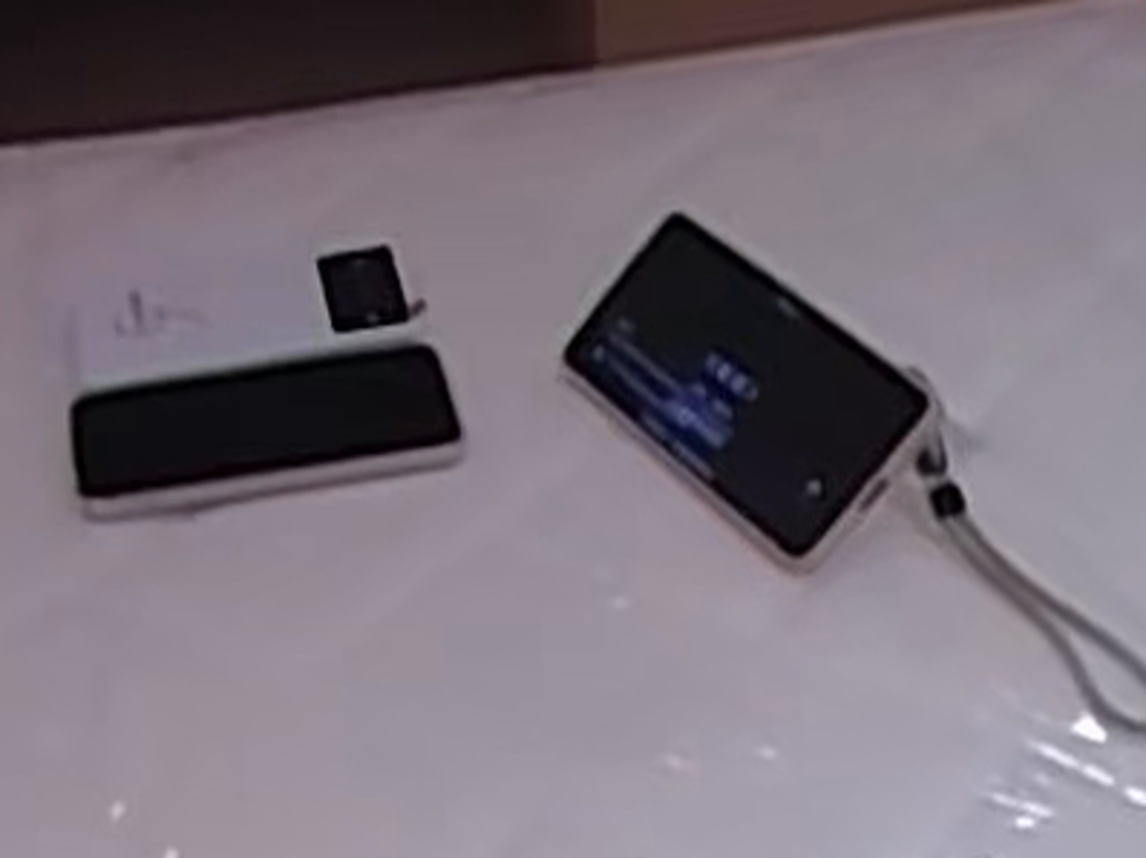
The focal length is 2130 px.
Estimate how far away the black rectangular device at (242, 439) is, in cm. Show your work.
Opposite edges: (71, 463), (455, 400)
Physical size ≈ 16.4 cm
Size in pixels = √((455 − 71)² + (463 − 400)²) = 389 px
Depth = focal length × physical size ÷ size in pixels = 2130 × 16.4 ÷ 389 = 89.8 cm
